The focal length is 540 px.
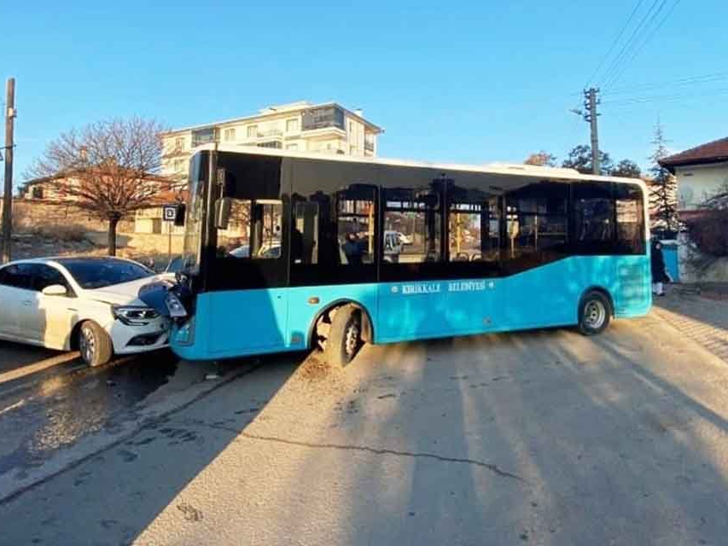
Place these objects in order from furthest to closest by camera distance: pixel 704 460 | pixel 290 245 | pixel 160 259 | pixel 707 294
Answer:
pixel 160 259 → pixel 707 294 → pixel 290 245 → pixel 704 460

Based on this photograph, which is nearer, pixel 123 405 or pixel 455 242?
pixel 123 405

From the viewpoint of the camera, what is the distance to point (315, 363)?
803 cm

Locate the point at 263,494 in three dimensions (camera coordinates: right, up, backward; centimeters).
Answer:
(-74, -163, -395)

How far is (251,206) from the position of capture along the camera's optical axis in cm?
703

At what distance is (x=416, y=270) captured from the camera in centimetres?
825

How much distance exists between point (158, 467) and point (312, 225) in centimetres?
385

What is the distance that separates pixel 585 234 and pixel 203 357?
281 inches

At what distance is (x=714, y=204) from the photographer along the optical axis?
21.5 metres

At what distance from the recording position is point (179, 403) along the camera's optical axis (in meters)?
6.31

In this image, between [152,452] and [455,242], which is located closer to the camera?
[152,452]

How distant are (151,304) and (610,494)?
6440mm

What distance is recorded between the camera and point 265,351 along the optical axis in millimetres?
7226

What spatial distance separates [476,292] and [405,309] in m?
1.36

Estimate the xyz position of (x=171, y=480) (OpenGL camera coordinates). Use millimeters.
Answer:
(-1507, -1623, -4217)

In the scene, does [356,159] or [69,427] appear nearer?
[69,427]

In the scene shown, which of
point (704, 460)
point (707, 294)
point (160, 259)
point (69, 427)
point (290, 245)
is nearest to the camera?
point (704, 460)

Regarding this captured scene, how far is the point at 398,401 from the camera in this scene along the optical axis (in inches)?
244

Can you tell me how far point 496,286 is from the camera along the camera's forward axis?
8949 mm

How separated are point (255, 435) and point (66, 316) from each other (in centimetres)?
448

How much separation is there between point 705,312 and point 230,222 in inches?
478

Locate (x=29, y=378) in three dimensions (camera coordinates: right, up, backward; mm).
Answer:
(-4598, -1448, -7453)

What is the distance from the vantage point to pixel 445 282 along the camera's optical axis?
8456mm
